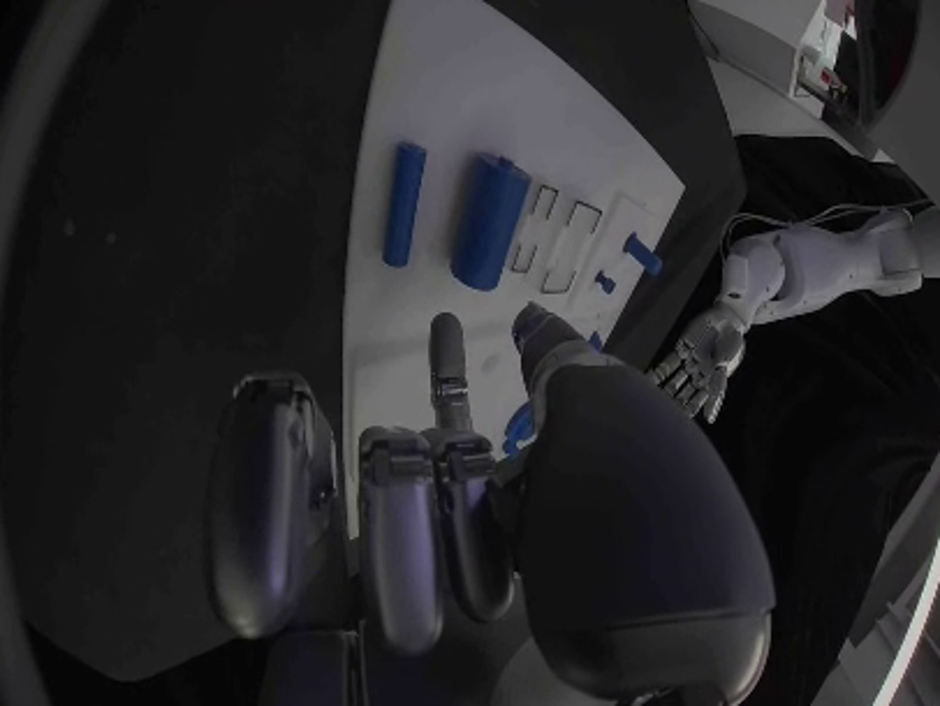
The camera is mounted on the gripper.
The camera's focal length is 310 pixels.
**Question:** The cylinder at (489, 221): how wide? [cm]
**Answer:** The breadth of the cylinder at (489, 221) is about 3.1cm.

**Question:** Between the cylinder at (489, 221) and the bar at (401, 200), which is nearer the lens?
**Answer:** Of the cylinder at (489, 221) and the bar at (401, 200), the one nearer the lens is the bar.

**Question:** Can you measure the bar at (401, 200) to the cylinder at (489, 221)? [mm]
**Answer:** The cylinder at (489, 221) lies at a distance from the bar at (401, 200) of about 49mm.

